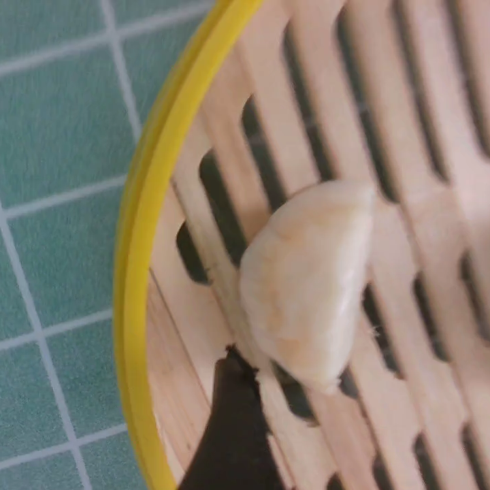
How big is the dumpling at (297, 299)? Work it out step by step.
Real span ≈ 5.0 cm
Edge pixels: (285, 370), (318, 184)
Apparent span = √((318 − 285)² + (370 − 184)²) = 189 px
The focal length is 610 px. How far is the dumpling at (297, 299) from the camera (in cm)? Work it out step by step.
Depth = focal length × real span ÷ apparent span = 610 × 5.0 ÷ 189 = 16.1 cm
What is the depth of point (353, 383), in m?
0.183
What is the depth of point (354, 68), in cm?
16.2
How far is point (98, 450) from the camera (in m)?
0.210
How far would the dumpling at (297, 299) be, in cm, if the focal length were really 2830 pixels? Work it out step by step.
Depth = focal length × real span ÷ apparent span = 2830 × 5.0 ÷ 189 = 74.9 cm
